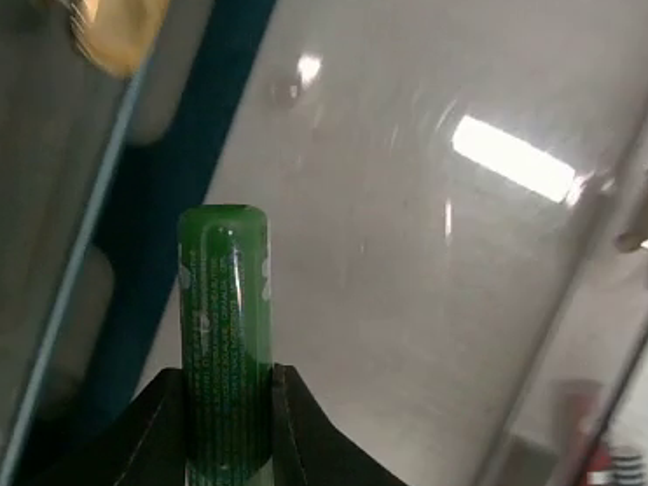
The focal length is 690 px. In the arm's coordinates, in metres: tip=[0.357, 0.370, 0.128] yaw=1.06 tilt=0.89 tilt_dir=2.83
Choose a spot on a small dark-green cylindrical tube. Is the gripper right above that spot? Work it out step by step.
Small dark-green cylindrical tube: at (224, 289)
Going straight down, the gripper lands at: (230, 382)
Offset right in the picture ≈ 0.003 m
Offset up in the picture ≈ 0.020 m
Picture right, in the arm's axes = (cos(yaw), sin(yaw)) = (cos(1.06), sin(1.06)) = (0.489, 0.872)
Picture up, in the arm's axes = (-sin(yaw), cos(yaw)) = (-0.872, 0.489)
Move = offset right × picture right + offset up × picture up = 0.003 × (0.489, 0.872) + 0.020 × (-0.872, 0.489) = (-0.016, 0.012) m
Goal = tip + move = (0.357, 0.370) + (-0.016, 0.012) = (0.341, 0.382) m
Length of the move = √((-0.016)² + 0.012²) = 0.02000 m
Lined up (within 0.02 m)? 0.02000 ≥ 0.02, so no
